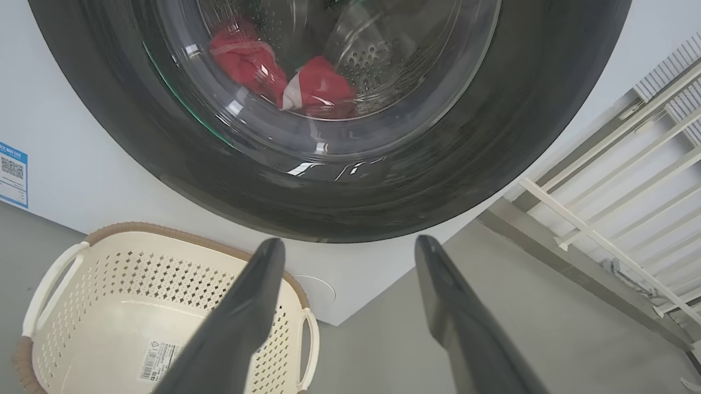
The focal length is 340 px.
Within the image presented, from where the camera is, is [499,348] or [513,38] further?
[513,38]

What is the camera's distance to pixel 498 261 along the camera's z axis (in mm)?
1391

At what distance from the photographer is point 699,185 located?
58.54 inches

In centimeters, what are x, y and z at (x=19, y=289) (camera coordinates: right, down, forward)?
(-44.8, 12.4, 42.7)

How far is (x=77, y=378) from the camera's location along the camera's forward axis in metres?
0.394

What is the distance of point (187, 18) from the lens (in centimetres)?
35.7

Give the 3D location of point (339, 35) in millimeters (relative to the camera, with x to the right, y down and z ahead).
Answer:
(-14, -197, 422)

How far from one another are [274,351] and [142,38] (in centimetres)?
43.4

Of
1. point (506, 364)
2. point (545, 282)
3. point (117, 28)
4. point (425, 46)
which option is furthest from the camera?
point (545, 282)

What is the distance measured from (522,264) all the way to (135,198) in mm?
1563

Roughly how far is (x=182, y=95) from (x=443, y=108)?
27.3 cm

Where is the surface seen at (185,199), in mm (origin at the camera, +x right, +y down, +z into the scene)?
(-224, 4, 452)

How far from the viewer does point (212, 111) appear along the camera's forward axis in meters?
0.372

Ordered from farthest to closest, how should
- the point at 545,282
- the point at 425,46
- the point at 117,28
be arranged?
the point at 545,282 > the point at 425,46 > the point at 117,28

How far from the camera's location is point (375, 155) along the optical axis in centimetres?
40.6

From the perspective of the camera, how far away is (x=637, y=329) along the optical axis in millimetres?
1871

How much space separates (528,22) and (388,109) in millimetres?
172

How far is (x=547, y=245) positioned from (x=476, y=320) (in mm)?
1889

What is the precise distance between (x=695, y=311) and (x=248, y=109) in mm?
2924

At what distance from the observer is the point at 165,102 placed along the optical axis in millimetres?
342

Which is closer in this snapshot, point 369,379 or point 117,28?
point 117,28

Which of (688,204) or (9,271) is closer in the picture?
(9,271)

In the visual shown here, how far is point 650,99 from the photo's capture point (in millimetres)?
1318
